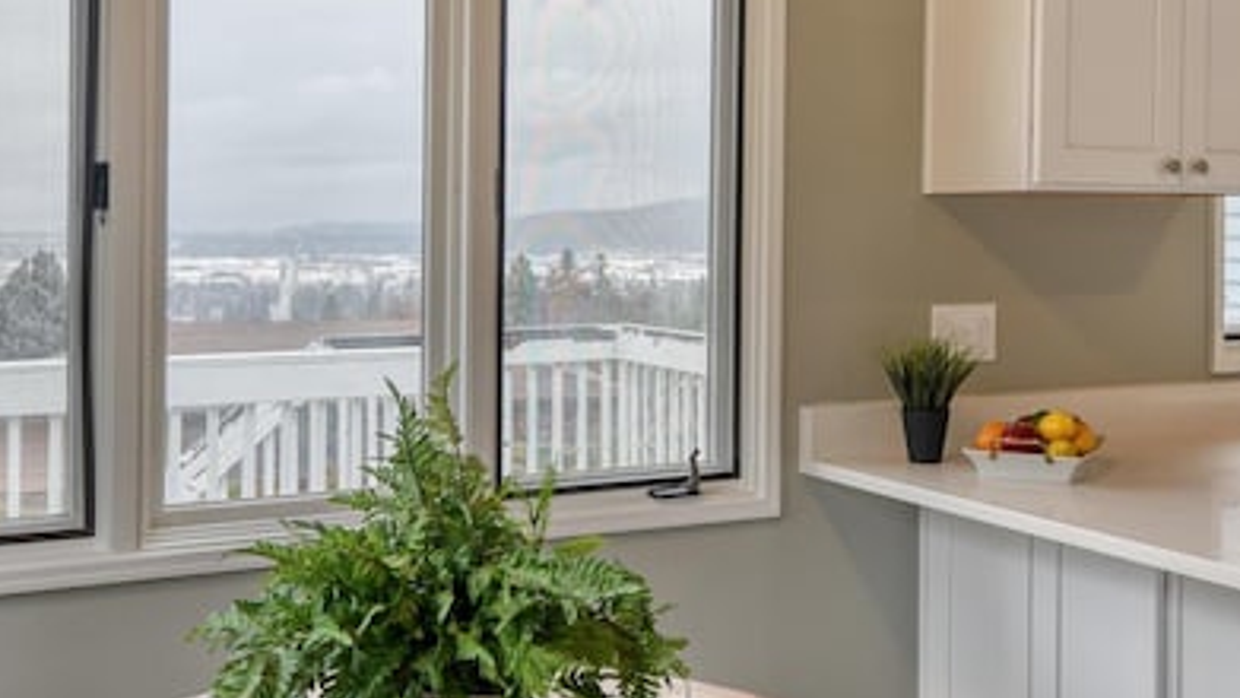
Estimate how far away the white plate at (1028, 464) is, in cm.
266.8
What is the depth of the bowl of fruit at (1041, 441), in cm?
267.8
